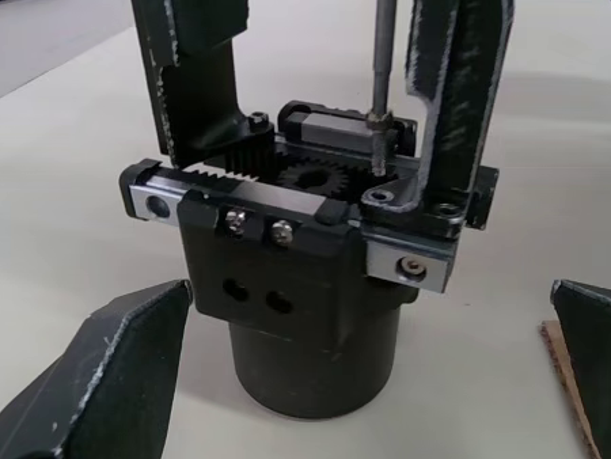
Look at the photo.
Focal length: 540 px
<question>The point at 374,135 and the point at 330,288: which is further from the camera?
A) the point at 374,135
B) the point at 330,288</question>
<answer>A)</answer>
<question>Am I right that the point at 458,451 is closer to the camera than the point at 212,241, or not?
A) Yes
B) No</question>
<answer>B)</answer>
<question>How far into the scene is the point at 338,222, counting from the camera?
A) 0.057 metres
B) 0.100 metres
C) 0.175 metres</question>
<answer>B)</answer>
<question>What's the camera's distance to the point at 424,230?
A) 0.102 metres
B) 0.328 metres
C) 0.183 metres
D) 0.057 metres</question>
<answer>A)</answer>
